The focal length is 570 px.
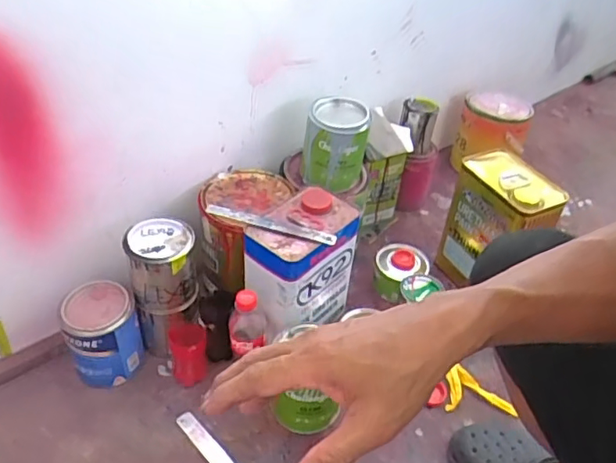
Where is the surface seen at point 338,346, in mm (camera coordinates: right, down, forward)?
(20, 75, 371)

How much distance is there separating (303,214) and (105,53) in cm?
34.7

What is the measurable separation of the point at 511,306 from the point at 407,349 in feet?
0.27

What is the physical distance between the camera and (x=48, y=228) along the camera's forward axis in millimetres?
864

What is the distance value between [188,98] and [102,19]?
0.23 m

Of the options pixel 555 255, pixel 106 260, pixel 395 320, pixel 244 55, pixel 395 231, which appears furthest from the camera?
pixel 395 231

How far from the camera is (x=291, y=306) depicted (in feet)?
2.76

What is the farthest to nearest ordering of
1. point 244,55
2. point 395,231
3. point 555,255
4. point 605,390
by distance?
point 395,231
point 244,55
point 605,390
point 555,255

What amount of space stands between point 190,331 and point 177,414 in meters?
0.13

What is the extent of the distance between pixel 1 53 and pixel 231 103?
0.36 meters

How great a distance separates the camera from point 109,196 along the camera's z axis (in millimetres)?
921

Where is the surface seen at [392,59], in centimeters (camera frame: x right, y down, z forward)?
(17.0, -34.9, 114.9)

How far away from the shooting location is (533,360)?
0.49 m

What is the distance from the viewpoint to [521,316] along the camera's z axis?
0.40 metres

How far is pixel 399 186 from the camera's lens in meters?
1.21

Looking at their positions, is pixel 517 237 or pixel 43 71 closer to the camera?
pixel 517 237

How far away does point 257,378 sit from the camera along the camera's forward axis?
0.38 m

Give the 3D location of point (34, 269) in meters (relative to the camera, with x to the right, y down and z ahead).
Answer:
(-0.425, 0.059, 0.881)

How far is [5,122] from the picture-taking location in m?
0.72

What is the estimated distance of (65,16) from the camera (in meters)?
0.66

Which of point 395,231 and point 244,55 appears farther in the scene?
point 395,231

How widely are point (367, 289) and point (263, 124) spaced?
0.39 m
